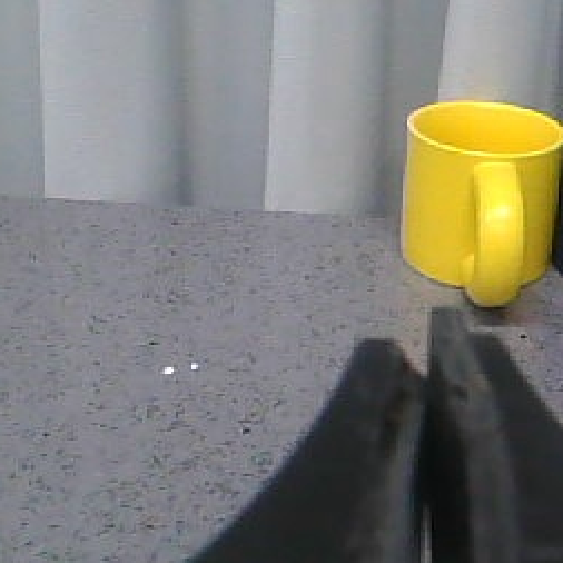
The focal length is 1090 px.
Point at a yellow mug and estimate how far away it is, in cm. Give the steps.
Location: (481, 159)
Edges: (403, 198), (554, 208)
Span in pixels = sqrt((554 - 403)**2 + (208 - 198)**2) = 151 px
Physical span ~ 8.5 cm
Distance = focal length * physical span / span in pixels = 1090 * 8.5 / 151 = 61.4 cm
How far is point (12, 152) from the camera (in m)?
0.697
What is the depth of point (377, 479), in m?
0.087
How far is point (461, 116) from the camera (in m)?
0.644
